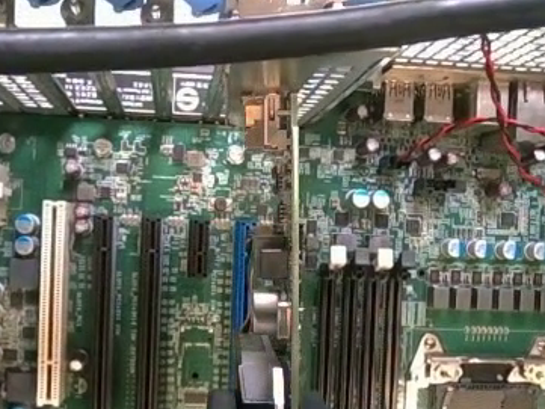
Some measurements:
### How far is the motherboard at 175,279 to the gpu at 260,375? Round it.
They're about 12 centimetres apart.

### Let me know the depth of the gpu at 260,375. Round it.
The depth is 14 centimetres.

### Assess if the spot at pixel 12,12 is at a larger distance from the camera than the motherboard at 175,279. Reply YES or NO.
NO

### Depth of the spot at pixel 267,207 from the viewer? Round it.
27 centimetres, roughly.

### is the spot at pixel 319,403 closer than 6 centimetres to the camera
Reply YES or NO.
NO

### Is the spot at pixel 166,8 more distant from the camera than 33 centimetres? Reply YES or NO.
NO

